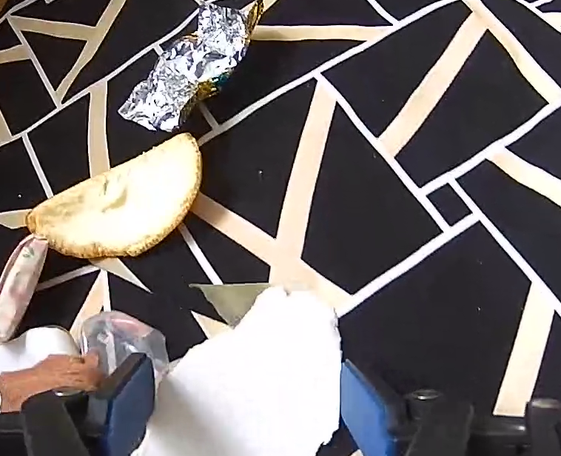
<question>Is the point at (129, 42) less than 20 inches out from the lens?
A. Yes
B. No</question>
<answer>A</answer>
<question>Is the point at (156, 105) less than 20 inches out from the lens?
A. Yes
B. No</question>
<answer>A</answer>
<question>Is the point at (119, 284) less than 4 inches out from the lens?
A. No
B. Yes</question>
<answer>A</answer>
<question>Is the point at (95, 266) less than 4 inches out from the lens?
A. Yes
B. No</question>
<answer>B</answer>
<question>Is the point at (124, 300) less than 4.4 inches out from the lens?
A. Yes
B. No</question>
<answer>B</answer>
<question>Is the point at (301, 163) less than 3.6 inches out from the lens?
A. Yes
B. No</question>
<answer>B</answer>
